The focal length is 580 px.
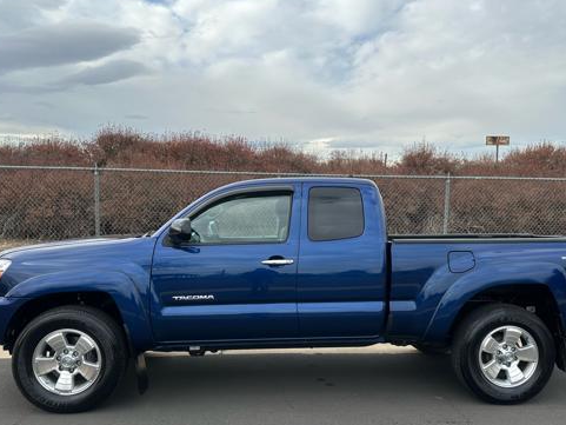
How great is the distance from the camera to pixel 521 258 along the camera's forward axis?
186 inches

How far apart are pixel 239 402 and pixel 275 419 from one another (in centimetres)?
51

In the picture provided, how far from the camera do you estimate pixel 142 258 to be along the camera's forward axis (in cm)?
461

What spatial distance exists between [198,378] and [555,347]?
127 inches

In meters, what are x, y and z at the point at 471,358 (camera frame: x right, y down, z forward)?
(1.54, 1.19, 4.65)

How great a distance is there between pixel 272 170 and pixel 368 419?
11.8m

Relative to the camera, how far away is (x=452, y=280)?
467 cm

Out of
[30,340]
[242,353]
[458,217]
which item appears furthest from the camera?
[458,217]

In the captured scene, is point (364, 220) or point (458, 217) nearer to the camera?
point (364, 220)

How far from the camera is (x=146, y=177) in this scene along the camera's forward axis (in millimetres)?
12970

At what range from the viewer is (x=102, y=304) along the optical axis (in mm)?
4827

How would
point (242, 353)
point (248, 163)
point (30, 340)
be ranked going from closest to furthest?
point (30, 340)
point (242, 353)
point (248, 163)

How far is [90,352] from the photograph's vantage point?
461 centimetres

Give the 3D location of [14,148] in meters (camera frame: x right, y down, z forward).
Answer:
(-7.27, -1.72, 16.05)

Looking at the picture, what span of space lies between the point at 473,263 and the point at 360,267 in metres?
0.94

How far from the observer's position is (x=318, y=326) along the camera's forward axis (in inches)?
184

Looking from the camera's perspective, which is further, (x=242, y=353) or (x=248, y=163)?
(x=248, y=163)

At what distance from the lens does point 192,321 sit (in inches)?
180

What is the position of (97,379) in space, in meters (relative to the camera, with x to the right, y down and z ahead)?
(-1.46, 1.31, 4.55)

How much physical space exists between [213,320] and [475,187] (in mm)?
10330

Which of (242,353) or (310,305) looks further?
(242,353)

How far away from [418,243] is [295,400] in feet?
5.50

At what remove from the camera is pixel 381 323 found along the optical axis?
15.4ft
